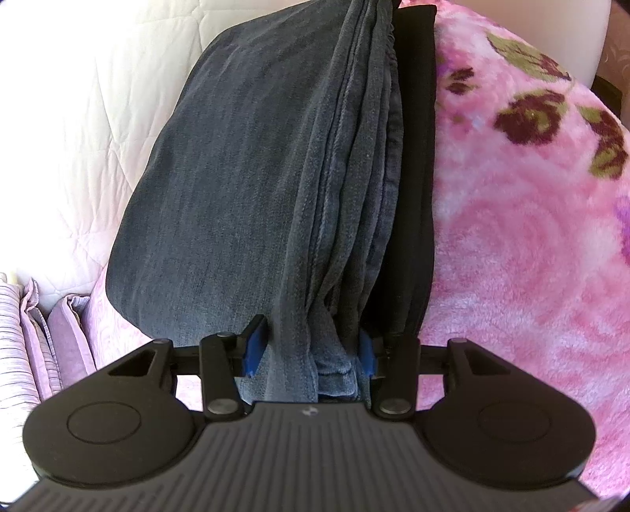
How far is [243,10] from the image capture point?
8.03 inches

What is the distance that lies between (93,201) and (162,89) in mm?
169

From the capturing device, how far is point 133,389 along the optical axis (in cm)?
5.6

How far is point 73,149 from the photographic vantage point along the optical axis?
23.8 centimetres

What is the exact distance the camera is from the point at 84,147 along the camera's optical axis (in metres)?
0.242

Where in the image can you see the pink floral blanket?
(531, 236)

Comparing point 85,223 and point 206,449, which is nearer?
point 206,449

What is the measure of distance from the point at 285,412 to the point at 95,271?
45.7cm

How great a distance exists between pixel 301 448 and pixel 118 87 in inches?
13.18

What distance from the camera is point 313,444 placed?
0.154ft

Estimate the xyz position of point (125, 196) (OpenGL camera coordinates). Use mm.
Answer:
(-230, 77, -307)

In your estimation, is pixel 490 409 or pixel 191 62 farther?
pixel 191 62

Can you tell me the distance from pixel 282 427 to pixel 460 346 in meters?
0.061

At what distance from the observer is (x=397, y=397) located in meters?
0.061

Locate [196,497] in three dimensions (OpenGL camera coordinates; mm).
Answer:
(-19, -39, -33)

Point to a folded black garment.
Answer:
[414, 196]

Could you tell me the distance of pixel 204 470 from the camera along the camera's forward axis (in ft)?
0.128

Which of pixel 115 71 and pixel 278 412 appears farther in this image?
pixel 115 71

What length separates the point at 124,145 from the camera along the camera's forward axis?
0.262 meters
